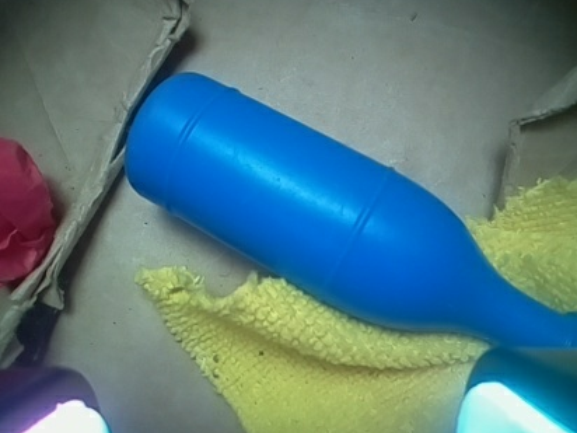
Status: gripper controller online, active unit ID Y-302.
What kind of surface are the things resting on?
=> A plain grayish-brown surface
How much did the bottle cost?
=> The photo can't show that.
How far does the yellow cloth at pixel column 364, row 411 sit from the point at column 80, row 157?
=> 10.9 cm
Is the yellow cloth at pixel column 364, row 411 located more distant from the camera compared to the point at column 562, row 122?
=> No
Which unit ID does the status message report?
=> The active unit ID is Y-302.
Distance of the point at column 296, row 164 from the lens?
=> 10.3 cm
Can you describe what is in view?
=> A blue bottle-shaped object lies on its side, partly over a bumpy yellow cloth. A crumpled red item is at the left edge, beyond a ragged grayish-brown edge that looks like torn cardboard or paper. The gripper's fingertips show at the bottom, with bright light on them.
